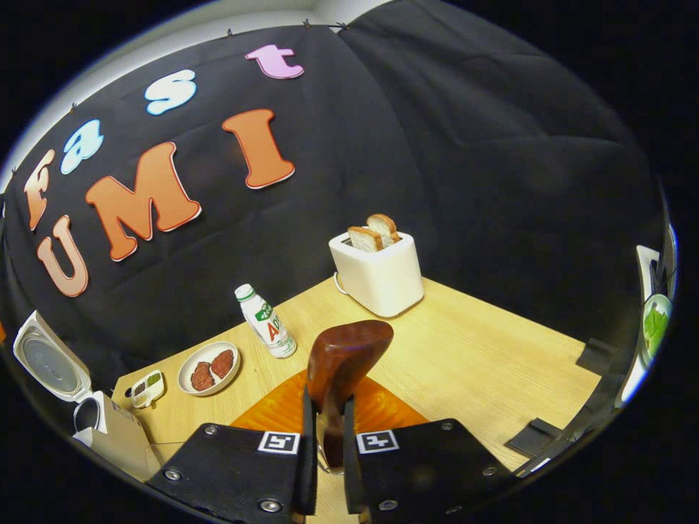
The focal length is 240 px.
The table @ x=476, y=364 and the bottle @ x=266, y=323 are 0.382 metres apart.
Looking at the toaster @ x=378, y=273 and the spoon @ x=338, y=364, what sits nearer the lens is the spoon.
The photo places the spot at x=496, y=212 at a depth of 0.615 metres.
